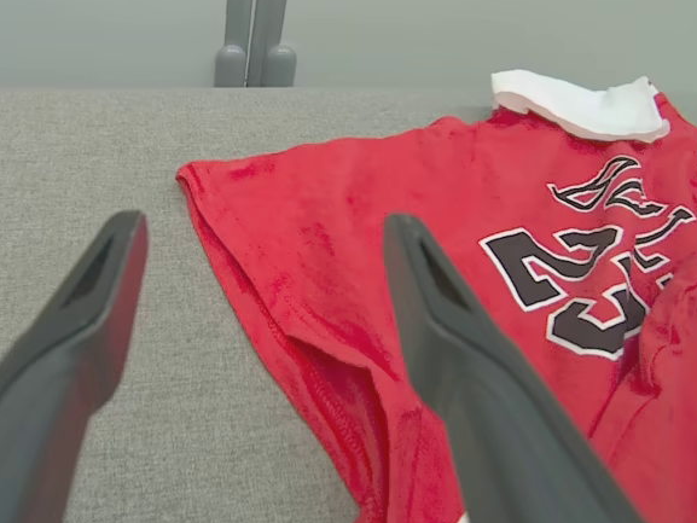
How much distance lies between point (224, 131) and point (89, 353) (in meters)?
0.320

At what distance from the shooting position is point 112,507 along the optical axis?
0.690 feet

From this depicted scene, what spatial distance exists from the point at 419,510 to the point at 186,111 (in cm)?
28.5

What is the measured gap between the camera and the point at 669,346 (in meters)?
0.285

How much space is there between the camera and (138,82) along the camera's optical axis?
27.72 inches

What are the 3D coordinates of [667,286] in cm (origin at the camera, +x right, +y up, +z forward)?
(15.2, -1.1, 31.5)

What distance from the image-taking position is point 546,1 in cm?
82.0

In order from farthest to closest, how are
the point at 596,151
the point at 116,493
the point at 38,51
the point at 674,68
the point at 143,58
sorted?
the point at 674,68
the point at 143,58
the point at 38,51
the point at 596,151
the point at 116,493

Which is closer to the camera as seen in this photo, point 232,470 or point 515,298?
point 232,470

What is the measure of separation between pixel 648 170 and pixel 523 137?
0.082m

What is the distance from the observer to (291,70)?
76.2 cm

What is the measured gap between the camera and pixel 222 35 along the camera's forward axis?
69.9 centimetres

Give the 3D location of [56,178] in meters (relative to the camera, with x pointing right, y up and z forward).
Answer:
(-0.164, 0.046, 0.311)

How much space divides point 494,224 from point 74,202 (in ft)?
0.762

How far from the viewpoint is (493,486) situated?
7.1cm

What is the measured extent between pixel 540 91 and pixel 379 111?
0.111 metres

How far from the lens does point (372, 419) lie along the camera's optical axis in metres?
0.239

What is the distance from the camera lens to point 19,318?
247mm

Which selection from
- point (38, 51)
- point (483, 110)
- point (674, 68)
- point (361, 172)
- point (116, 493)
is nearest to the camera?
point (116, 493)

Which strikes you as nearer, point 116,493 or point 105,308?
point 105,308

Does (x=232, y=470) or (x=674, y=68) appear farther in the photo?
(x=674, y=68)

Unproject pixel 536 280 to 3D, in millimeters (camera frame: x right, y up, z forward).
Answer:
(95, -9, 327)

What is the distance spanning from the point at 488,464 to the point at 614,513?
1.3 cm
